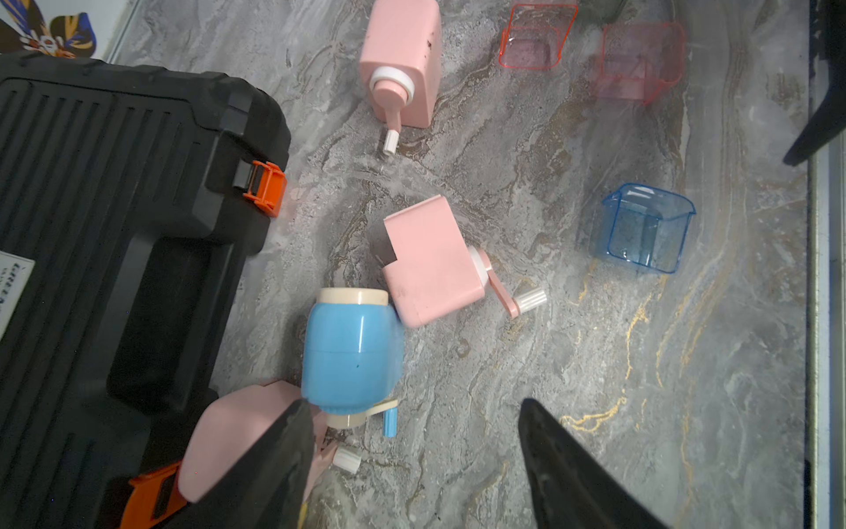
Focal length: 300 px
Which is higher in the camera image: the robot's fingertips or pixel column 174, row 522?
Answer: The robot's fingertips are higher in the camera image.
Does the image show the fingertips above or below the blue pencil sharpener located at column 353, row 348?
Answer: The fingertips appear below the blue pencil sharpener located at column 353, row 348 in the image.
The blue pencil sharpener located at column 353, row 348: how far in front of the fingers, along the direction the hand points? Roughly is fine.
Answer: The forward distance from the fingertips along the gripper's pointing direction to the blue pencil sharpener located at column 353, row 348 is 0.07 meters.
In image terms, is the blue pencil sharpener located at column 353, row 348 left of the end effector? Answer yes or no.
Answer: Yes.
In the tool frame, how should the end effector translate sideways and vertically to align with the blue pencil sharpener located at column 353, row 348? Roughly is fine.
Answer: The sideways and vertical offset from the gripper's axis to the blue pencil sharpener located at column 353, row 348 is 0.04 meters to the left and 0.04 meters down.
